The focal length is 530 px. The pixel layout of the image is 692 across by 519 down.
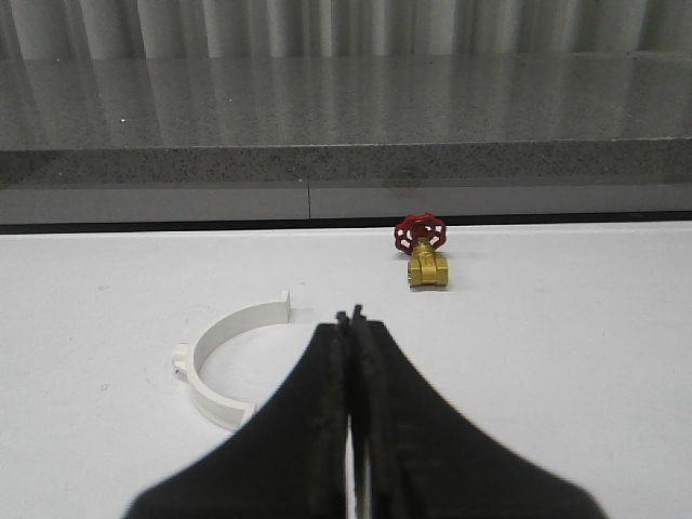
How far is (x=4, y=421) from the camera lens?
351 millimetres

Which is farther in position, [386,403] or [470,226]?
[470,226]

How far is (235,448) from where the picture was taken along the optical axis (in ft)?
0.23

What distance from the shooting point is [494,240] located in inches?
22.07

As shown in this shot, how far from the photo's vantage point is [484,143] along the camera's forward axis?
0.55 metres

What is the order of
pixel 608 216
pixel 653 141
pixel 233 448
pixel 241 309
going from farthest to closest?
pixel 608 216, pixel 653 141, pixel 241 309, pixel 233 448

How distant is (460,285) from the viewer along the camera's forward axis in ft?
1.59

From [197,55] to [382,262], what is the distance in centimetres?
79.9

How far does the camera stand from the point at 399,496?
6.5 centimetres

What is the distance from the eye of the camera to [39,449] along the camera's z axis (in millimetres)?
329

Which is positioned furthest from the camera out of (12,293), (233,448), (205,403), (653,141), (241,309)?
(653,141)

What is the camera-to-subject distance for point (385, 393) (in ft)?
0.29

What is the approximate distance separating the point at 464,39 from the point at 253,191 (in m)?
0.71

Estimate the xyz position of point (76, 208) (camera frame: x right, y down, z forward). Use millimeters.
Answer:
(-301, -30, 594)

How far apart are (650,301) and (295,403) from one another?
456 mm

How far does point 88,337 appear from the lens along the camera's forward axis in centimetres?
43.0

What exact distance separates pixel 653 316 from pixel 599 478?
18.6cm

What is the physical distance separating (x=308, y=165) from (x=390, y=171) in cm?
8.8

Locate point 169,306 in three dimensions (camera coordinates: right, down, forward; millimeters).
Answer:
(-156, 63, 468)

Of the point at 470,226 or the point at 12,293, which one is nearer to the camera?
the point at 12,293

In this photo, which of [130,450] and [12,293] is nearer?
[130,450]

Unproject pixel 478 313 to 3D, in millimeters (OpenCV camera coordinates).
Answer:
(110, 65, 446)

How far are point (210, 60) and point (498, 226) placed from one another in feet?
2.49
